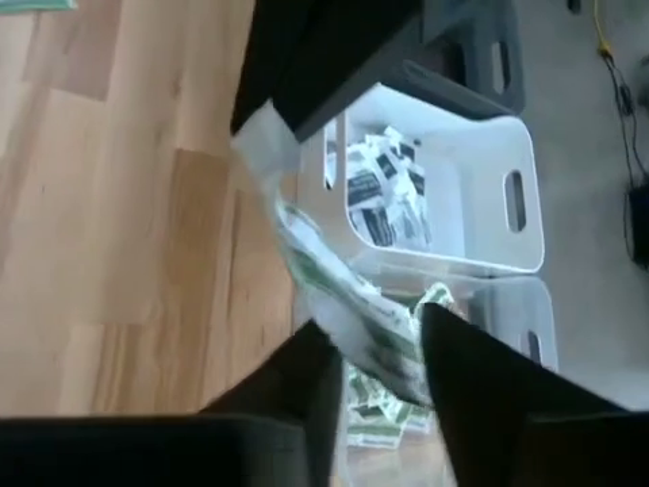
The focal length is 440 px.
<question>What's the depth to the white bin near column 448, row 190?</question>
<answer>About 41.7 cm.</answer>
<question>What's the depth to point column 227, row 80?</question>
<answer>About 32.7 cm.</answer>
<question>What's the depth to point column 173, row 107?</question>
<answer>About 30.2 cm.</answer>
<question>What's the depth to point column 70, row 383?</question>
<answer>About 24.0 cm.</answer>
